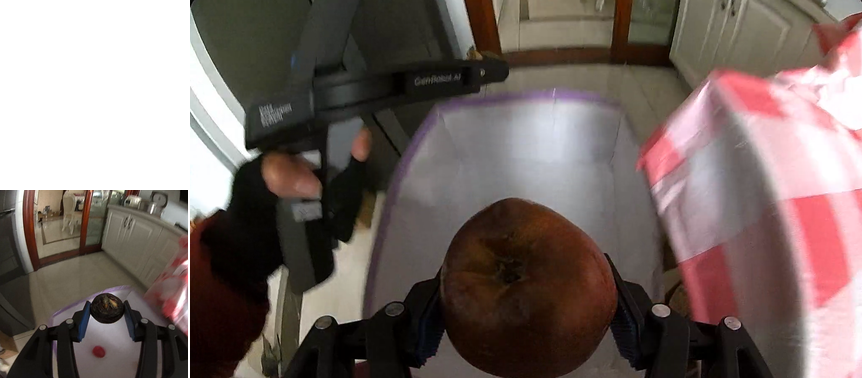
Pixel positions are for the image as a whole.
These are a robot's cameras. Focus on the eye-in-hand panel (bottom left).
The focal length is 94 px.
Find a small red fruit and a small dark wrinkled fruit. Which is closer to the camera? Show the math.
Small red fruit: pixel (98, 352), depth ≈ 19.5 cm
Small dark wrinkled fruit: pixel (107, 310), depth ≈ 9.9 cm
Comparison: 9.9 < 19.5
Closer: small dark wrinkled fruit
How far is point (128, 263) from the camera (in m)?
1.064
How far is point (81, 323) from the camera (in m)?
0.074
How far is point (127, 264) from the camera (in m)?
1.091
